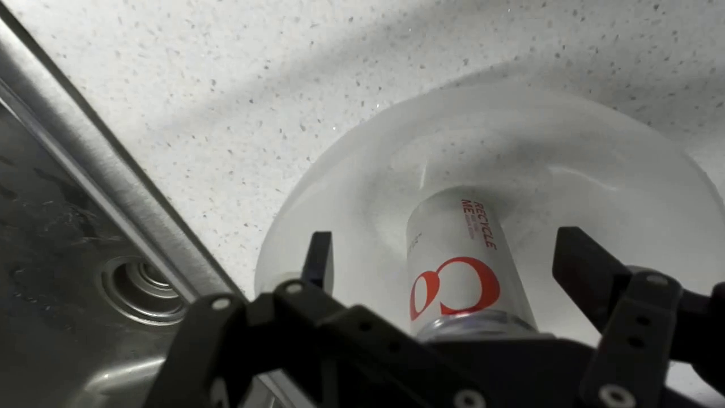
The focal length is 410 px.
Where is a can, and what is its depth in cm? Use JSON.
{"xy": [469, 302], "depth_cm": 18.0}
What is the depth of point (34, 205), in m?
0.440
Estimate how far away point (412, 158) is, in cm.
24.2
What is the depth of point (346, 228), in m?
0.267
